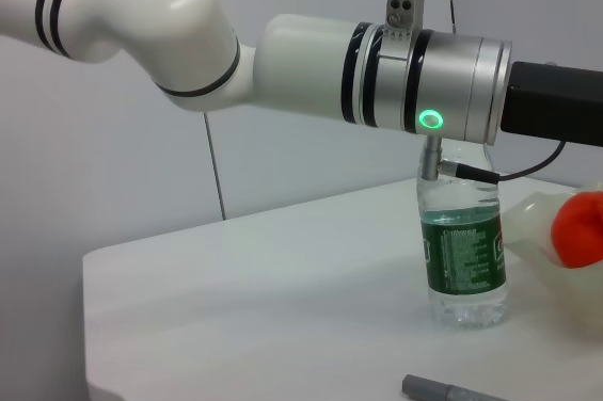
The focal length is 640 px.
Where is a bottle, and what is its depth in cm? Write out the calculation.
Location: (459, 209)
Endpoints: (423, 235), (501, 228)
Span in pixels = √((501 - 423)² + (235 - 228)²) = 78 px
Real span ≈ 5.7 cm
Distance from the camera = focal length · real span / span in pixels = 640 · 5.7 / 78 = 46.8 cm
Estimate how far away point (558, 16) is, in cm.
81.1
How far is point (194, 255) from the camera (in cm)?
76.1
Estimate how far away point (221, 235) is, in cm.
83.7
